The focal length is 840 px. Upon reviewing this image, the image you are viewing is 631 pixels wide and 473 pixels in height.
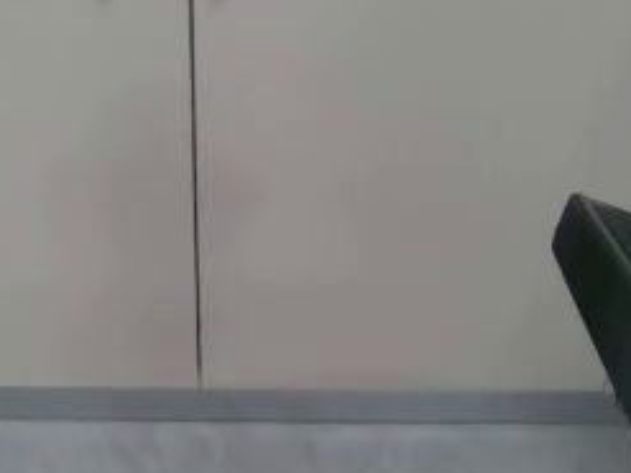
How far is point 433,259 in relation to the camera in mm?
782

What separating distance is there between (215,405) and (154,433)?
0.08 metres

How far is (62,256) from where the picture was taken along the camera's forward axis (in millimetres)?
744

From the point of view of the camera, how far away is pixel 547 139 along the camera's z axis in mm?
712

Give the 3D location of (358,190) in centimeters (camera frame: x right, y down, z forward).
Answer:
(3.4, -3.9, 72.6)

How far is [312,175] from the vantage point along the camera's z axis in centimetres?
71.3

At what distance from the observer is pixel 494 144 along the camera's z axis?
0.71 meters

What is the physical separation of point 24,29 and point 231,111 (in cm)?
17.2

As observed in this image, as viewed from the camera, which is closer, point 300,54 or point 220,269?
point 300,54

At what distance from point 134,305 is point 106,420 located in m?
0.23

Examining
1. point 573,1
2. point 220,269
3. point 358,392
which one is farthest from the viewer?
point 358,392

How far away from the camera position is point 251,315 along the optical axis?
2.655ft

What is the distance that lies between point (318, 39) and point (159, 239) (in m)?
0.23

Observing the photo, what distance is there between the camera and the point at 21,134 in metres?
0.66

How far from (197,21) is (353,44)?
119 mm

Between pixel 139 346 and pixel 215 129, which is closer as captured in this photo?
pixel 215 129

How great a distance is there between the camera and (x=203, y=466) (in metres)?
0.93

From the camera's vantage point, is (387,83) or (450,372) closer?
(387,83)

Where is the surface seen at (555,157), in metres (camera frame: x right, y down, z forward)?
(0.194, -0.065, 0.723)

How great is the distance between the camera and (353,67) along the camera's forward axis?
0.66m

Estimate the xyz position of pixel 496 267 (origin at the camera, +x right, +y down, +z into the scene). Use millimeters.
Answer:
(161, 29, 792)

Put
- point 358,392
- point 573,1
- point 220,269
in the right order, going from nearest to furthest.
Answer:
1. point 573,1
2. point 220,269
3. point 358,392

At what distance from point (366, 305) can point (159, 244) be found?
0.21 m
